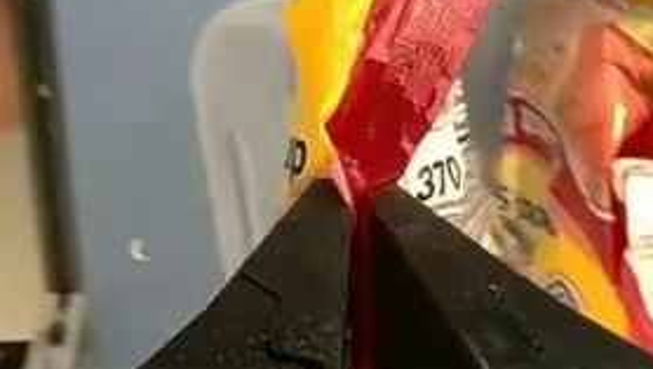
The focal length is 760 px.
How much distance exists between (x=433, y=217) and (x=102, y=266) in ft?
0.903

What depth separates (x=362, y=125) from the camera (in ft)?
0.352

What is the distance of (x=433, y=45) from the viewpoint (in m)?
0.110

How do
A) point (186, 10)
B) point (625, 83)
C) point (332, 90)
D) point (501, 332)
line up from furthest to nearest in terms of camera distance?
point (186, 10) > point (625, 83) > point (332, 90) > point (501, 332)

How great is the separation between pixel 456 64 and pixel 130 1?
23.5 centimetres

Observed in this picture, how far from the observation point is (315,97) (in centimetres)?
10.7

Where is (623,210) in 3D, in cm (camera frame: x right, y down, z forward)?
(6.9, 0.6, 18.4)

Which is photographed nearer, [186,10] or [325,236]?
[325,236]

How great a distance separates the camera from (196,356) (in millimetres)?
62

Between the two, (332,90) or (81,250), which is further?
(81,250)

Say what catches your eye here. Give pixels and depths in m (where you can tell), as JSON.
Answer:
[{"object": "red-and-yellow noodle packet", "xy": [377, 50], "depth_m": 0.107}, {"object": "clear bin", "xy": [243, 130]}]

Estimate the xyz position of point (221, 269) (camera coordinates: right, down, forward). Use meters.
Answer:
(-0.045, 0.035, 0.334)

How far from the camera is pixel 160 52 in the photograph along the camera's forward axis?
0.318 metres

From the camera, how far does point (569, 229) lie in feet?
0.650

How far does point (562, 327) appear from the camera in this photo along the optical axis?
0.222ft

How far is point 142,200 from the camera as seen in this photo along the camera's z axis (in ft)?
1.093

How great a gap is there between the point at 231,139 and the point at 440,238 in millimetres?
242

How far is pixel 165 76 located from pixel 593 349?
0.277m
